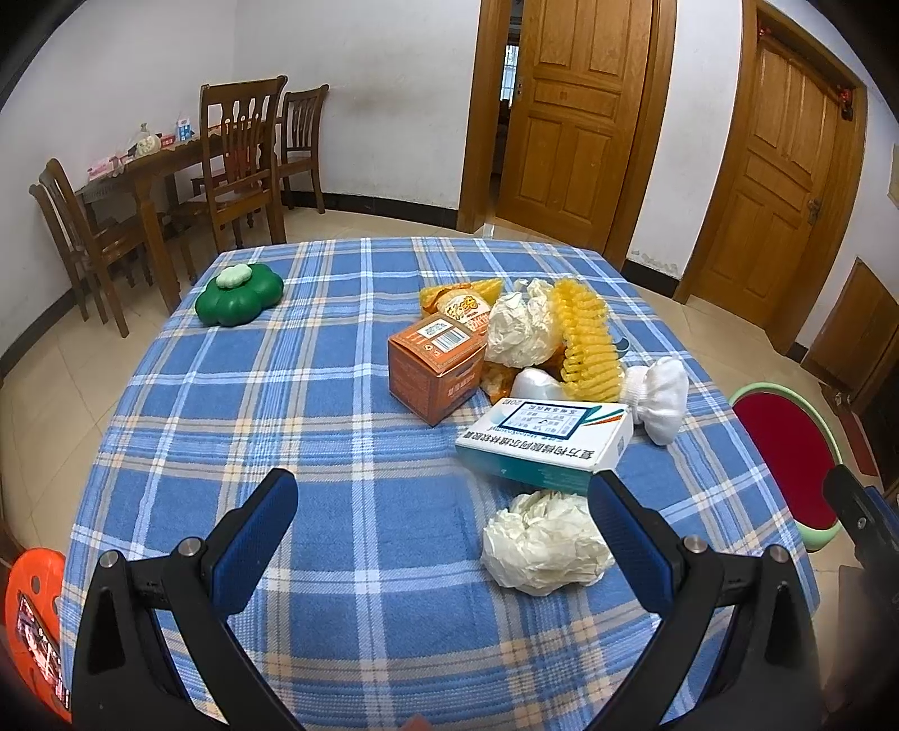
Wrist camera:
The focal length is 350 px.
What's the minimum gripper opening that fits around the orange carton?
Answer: 6.2cm.
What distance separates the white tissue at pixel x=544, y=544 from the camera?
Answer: 13.3cm.
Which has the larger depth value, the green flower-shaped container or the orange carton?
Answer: The green flower-shaped container.
